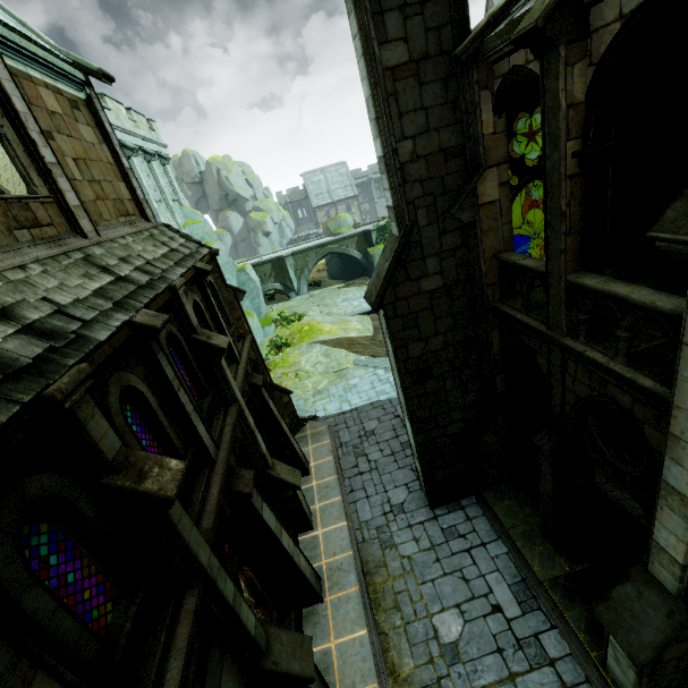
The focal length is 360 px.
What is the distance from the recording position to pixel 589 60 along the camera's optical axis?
205 inches

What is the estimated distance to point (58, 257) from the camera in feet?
21.8

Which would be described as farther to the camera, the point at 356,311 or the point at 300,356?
the point at 356,311

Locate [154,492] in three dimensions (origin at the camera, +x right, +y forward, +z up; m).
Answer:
(-2.46, 4.75, -1.93)

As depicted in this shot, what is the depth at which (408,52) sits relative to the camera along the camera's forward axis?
280 inches

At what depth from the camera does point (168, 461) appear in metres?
5.29

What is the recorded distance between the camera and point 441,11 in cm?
694

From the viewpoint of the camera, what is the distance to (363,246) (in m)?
38.4

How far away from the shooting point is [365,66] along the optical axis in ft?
23.8

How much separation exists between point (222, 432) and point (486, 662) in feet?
26.8

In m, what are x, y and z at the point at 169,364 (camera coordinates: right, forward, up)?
(-3.49, 7.33, -0.41)

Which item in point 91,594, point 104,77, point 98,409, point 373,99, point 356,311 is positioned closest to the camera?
point 98,409

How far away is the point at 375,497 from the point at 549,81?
12.5 metres

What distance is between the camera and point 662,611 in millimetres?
5657

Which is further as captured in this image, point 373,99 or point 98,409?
point 373,99

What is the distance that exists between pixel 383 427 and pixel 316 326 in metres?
13.2

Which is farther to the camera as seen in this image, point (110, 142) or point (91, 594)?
point (110, 142)

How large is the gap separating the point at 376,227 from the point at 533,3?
108 feet

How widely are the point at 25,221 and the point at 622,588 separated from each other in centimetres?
1243

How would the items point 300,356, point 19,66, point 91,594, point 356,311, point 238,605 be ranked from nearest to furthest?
point 91,594
point 238,605
point 19,66
point 300,356
point 356,311

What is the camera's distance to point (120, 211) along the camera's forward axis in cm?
1045

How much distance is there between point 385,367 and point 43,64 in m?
17.7

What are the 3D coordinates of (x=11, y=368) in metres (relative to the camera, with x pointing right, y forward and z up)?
(-3.67, 4.09, -0.28)
